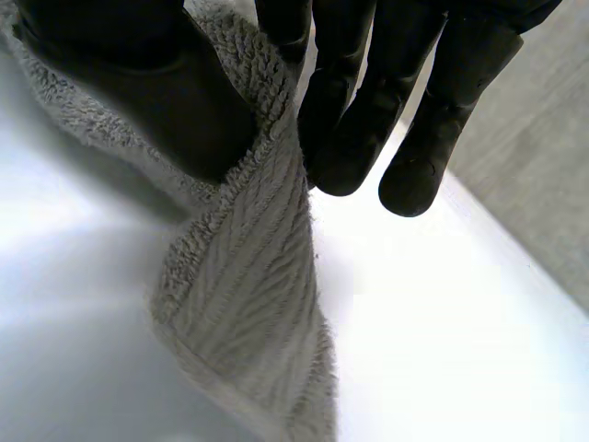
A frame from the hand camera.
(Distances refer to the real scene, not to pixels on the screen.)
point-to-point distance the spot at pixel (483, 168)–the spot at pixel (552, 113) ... 0.12 m
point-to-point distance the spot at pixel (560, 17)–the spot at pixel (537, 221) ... 0.29 m
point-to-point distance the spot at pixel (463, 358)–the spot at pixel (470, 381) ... 0.02 m
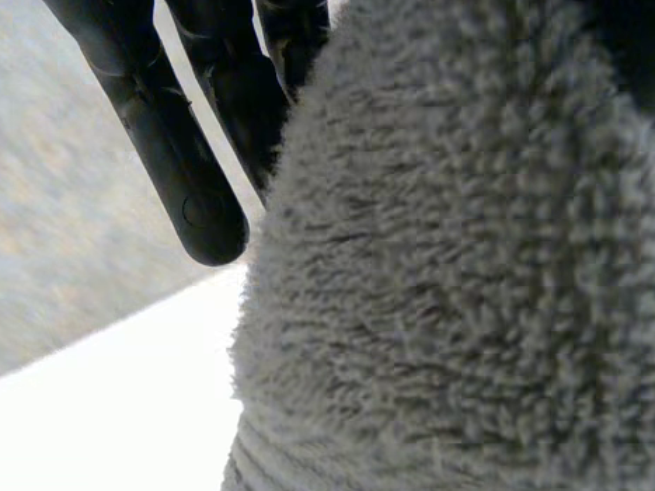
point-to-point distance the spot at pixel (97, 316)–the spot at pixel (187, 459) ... 0.36 m
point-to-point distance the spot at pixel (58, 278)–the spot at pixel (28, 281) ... 0.03 m
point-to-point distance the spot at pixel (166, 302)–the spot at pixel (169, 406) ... 0.26 m
